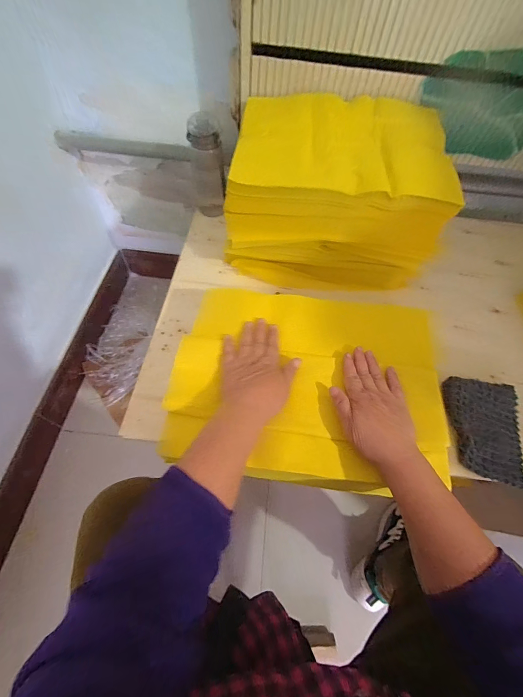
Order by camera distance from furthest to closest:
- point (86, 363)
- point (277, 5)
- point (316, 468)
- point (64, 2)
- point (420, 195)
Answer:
point (86, 363) > point (64, 2) > point (277, 5) > point (420, 195) > point (316, 468)

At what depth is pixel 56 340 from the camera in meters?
0.809

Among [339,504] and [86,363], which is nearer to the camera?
[339,504]

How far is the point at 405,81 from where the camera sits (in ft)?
1.830

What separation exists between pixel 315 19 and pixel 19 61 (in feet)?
2.015

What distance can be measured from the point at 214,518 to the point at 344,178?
487 mm

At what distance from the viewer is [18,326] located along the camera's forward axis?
699 millimetres

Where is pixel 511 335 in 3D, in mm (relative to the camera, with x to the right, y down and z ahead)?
(492, -25, 586)

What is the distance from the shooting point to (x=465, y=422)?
46.5 centimetres

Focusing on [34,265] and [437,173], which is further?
[34,265]

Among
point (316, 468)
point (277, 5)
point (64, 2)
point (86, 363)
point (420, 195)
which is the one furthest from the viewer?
point (86, 363)

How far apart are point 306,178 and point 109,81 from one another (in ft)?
1.923

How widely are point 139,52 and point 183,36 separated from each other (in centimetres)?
10.6

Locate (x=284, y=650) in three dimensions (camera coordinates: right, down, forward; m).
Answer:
(0.023, 0.299, 0.294)

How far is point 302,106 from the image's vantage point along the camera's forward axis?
0.543 meters

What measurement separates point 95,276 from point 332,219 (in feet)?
2.578

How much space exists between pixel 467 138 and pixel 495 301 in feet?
1.134

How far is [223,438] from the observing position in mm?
313

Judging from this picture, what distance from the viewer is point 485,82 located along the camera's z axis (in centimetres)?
54.8

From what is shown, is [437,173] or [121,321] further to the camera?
[121,321]

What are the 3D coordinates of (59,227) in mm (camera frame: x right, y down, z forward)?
(-531, -319, 781)

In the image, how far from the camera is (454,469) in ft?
1.485

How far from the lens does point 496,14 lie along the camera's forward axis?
48.0 cm
